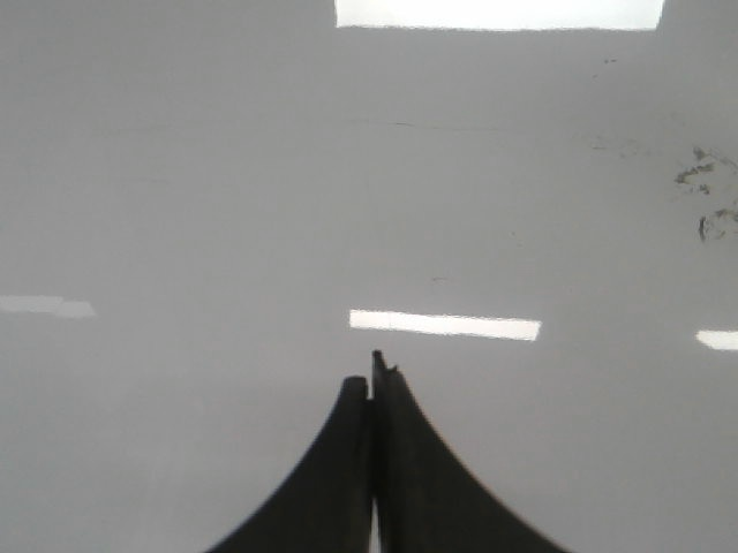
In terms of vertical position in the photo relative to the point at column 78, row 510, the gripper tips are further up.
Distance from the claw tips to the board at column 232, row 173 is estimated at 275 mm.
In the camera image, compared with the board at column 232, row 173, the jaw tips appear lower.
